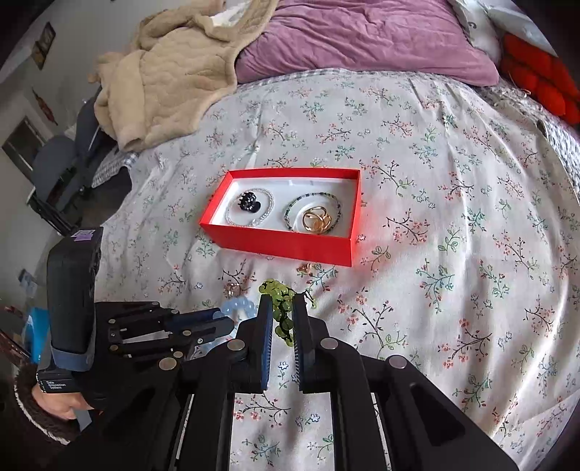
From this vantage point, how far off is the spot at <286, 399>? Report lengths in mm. It's roughly 181 mm from the lens.
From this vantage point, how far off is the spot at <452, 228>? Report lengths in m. The depth is 0.204 m.
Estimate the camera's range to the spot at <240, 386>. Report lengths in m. 0.063 m or so.
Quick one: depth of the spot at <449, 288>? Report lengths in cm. I'd estimate 17.9 cm.
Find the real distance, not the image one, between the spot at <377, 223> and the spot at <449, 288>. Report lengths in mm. Just about 115 mm.
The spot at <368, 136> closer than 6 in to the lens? nope
